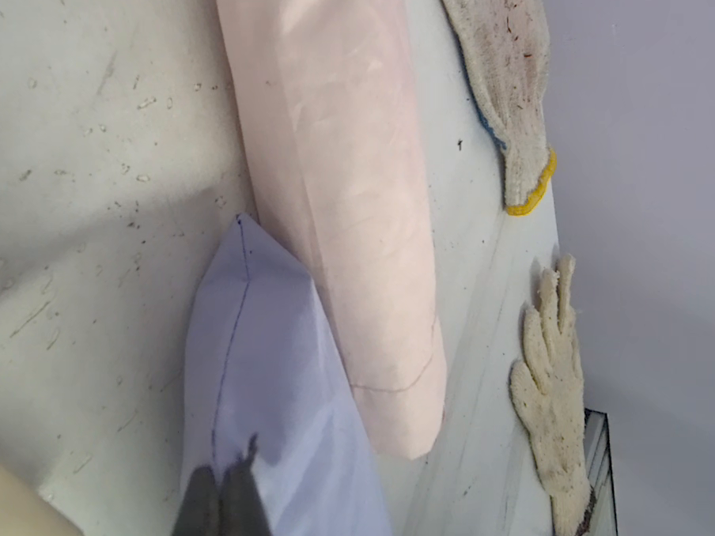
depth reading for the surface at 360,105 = 13.8 cm
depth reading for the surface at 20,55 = 10.1 cm
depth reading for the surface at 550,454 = 46.6 cm
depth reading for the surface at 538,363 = 42.9 cm
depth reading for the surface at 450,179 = 30.2 cm
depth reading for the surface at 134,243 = 13.3 cm
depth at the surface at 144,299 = 13.7 cm
